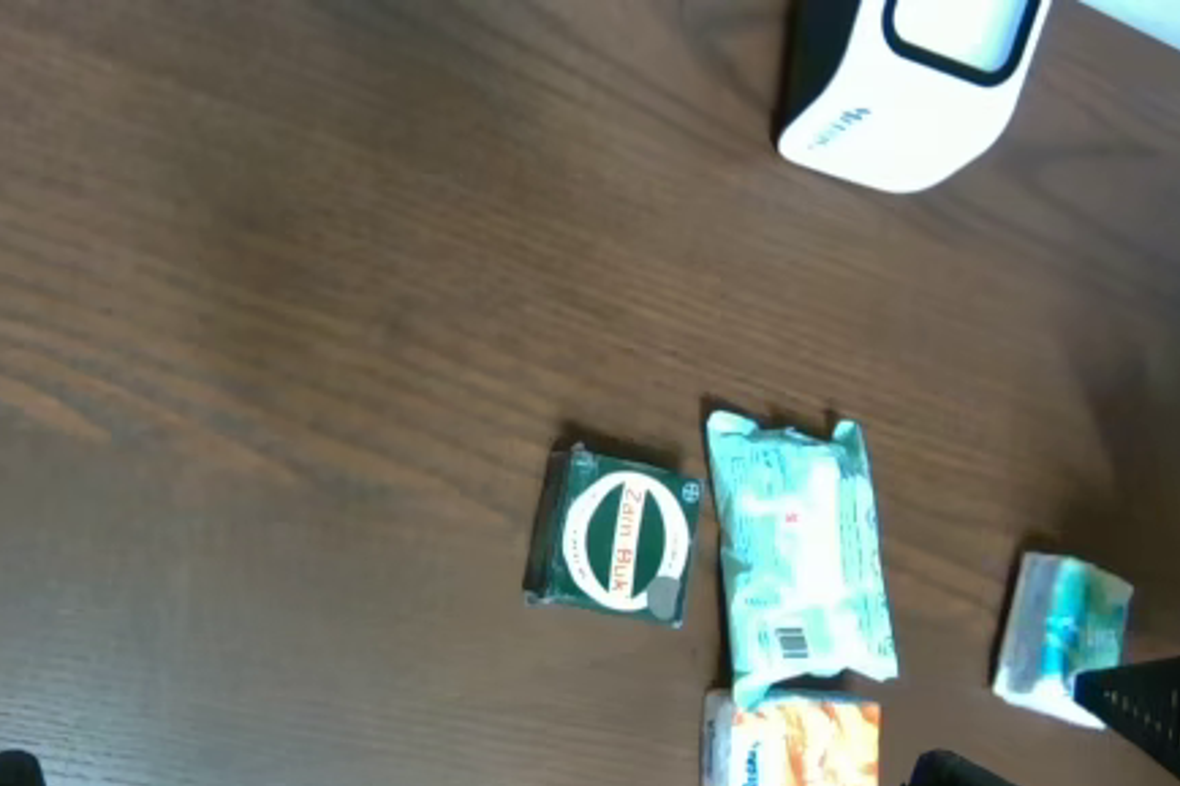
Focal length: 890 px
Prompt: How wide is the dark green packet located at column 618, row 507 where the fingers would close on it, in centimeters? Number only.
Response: 6.5

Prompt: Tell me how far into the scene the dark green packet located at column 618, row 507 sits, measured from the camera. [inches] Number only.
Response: 14.1

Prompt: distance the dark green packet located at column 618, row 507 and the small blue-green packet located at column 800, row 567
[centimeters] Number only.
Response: 8.6

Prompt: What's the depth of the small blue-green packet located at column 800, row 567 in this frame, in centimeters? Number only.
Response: 37.4

